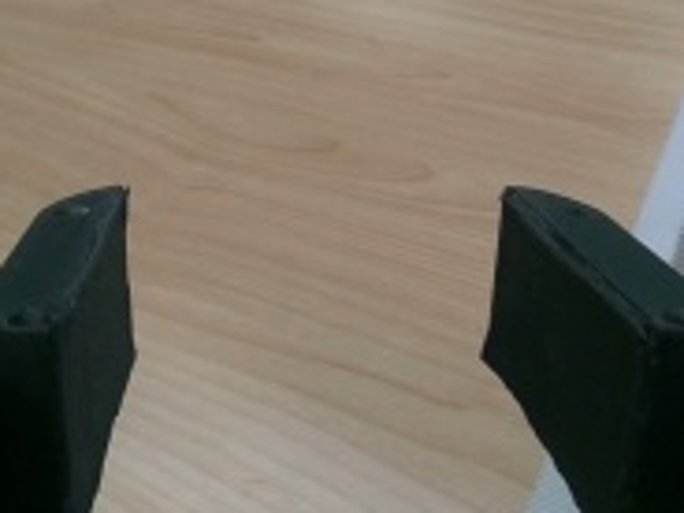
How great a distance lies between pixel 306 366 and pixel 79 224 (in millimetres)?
180

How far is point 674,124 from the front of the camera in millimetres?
332

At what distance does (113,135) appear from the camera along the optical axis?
353 millimetres

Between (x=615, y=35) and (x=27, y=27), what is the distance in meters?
0.300

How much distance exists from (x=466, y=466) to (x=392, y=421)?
25 mm

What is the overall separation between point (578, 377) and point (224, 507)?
0.566ft

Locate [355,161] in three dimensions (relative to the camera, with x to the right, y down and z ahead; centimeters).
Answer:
(0.4, -3.9, 33.1)

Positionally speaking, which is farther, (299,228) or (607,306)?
(299,228)

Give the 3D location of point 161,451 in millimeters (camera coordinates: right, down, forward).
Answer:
(-56, 60, 248)

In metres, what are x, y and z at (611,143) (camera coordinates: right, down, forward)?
(0.104, -0.045, 0.329)

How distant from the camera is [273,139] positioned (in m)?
0.344

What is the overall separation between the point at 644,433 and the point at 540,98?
11.47 inches

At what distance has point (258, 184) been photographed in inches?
12.83

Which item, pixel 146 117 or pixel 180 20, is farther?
pixel 180 20

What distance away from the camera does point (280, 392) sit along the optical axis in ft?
0.856

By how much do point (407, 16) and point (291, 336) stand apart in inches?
7.83

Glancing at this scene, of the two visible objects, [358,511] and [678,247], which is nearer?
[358,511]

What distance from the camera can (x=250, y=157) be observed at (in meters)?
0.336

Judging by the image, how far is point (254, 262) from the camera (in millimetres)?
298

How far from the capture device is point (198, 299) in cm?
28.7

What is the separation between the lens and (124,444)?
0.822 feet

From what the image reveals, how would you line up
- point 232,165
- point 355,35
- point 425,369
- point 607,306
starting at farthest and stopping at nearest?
point 355,35 → point 232,165 → point 425,369 → point 607,306

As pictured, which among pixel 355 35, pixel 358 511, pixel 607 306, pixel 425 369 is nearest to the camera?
pixel 607 306
